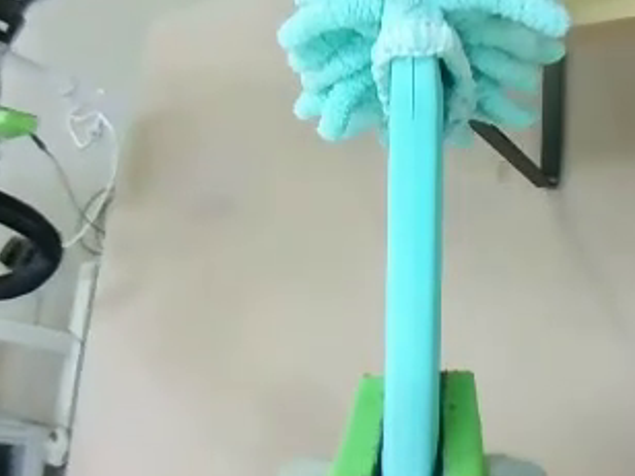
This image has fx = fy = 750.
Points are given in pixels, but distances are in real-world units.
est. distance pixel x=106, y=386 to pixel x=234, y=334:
14.6 centimetres
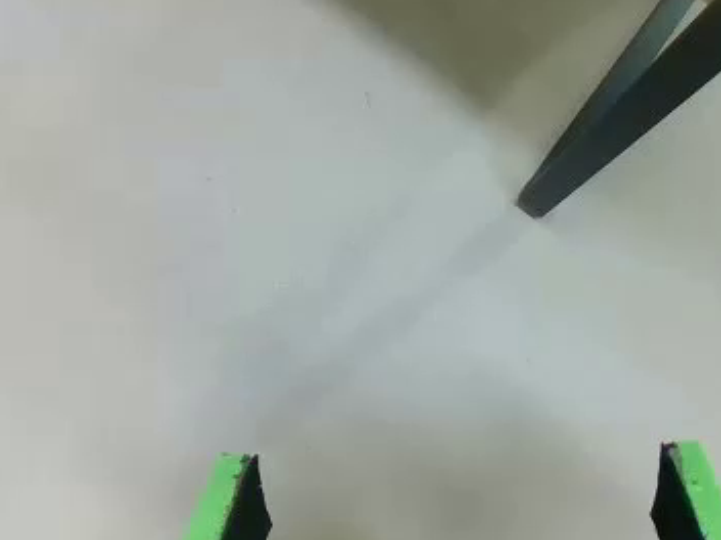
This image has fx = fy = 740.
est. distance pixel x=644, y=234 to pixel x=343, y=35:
13.7 centimetres
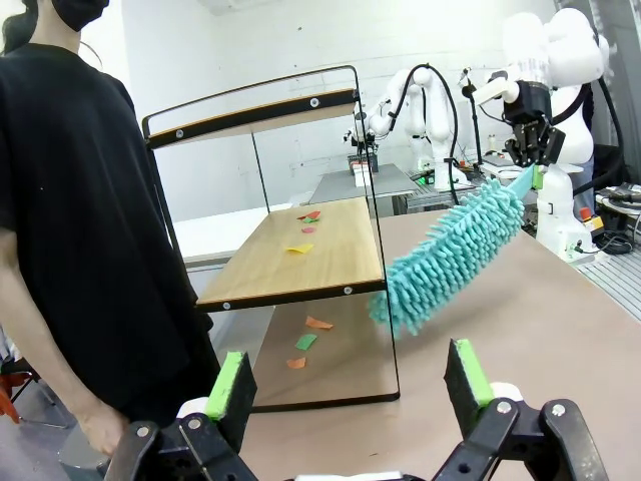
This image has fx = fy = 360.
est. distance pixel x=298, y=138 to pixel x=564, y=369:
324.0 centimetres
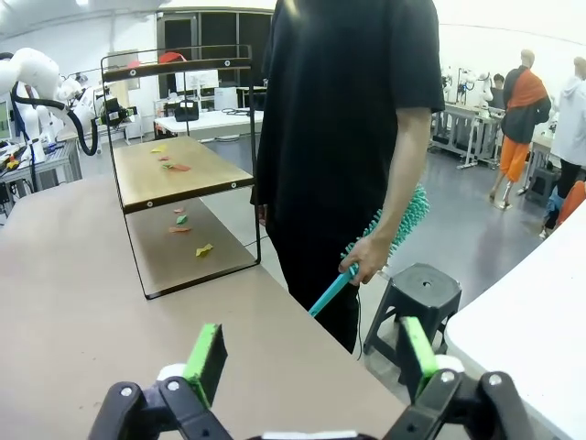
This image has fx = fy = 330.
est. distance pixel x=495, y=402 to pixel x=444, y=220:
286.3 centimetres
